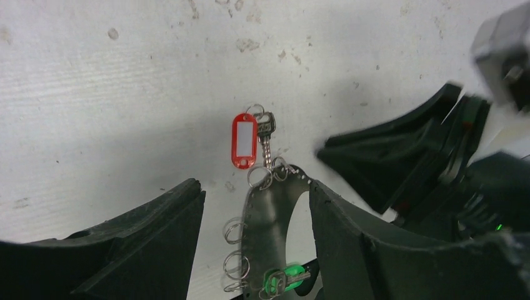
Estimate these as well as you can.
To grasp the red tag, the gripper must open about 0.022 m.
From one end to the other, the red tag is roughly 0.049 m.
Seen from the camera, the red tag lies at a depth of 0.235 m.
